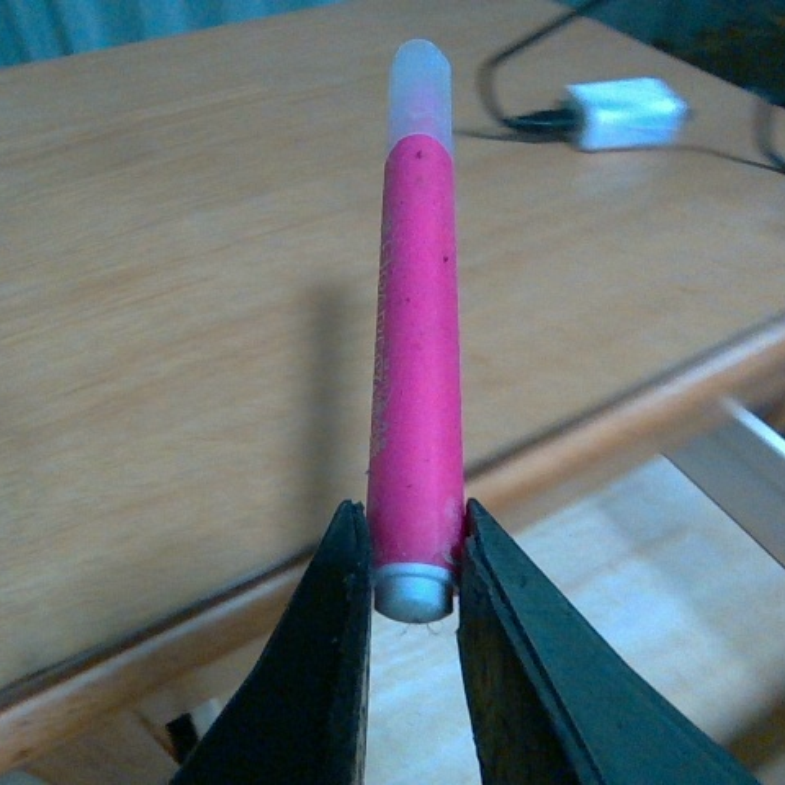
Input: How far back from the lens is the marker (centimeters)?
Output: 11.4 centimetres
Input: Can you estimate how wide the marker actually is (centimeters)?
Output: 1.5 centimetres
